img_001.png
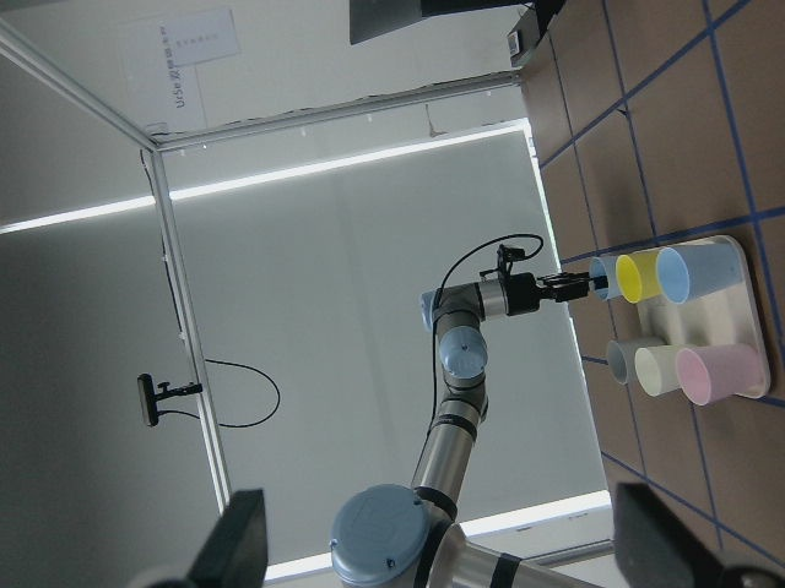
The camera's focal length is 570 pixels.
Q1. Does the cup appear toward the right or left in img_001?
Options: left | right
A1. right

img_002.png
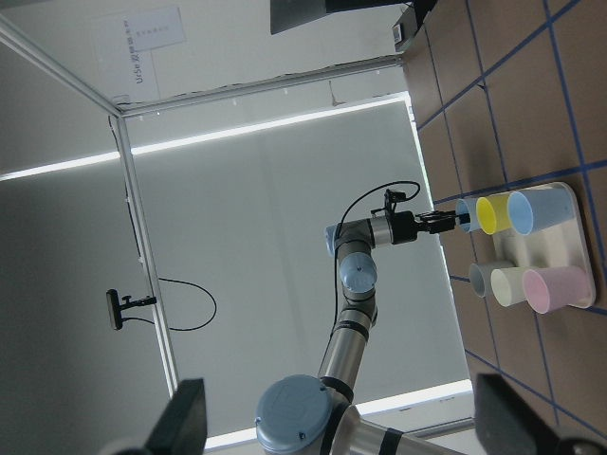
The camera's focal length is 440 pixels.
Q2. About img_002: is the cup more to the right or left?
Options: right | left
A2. right

